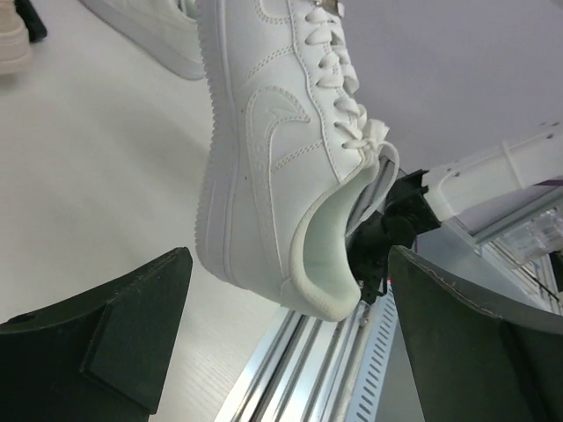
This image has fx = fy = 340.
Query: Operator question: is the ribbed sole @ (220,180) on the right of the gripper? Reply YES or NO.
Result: NO
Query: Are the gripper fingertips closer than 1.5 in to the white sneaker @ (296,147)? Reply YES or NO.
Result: NO
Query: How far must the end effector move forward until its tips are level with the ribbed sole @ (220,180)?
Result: About 8.3 cm.
